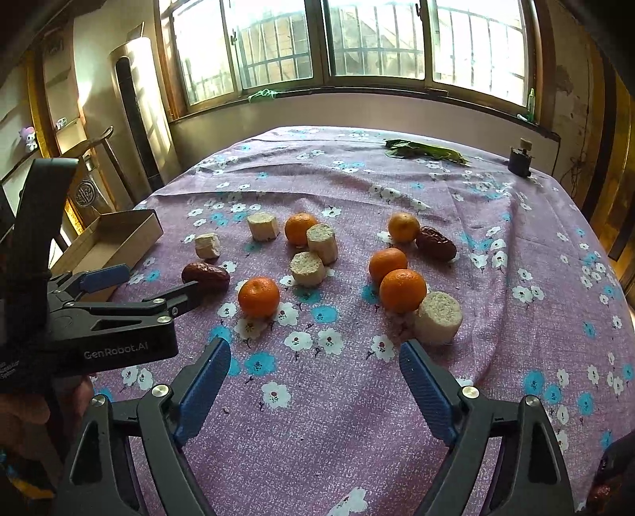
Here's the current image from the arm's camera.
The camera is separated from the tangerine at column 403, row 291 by 16.7 centimeters.
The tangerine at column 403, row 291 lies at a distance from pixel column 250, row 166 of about 41.7 centimeters.
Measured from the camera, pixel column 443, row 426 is 6.2 centimeters away.
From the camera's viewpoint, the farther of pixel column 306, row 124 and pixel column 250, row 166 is pixel column 306, row 124.
